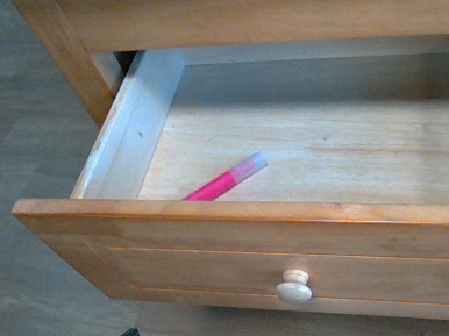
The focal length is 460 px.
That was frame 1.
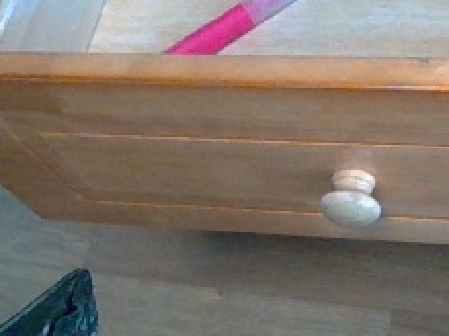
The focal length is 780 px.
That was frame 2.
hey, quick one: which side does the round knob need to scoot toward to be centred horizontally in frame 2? left
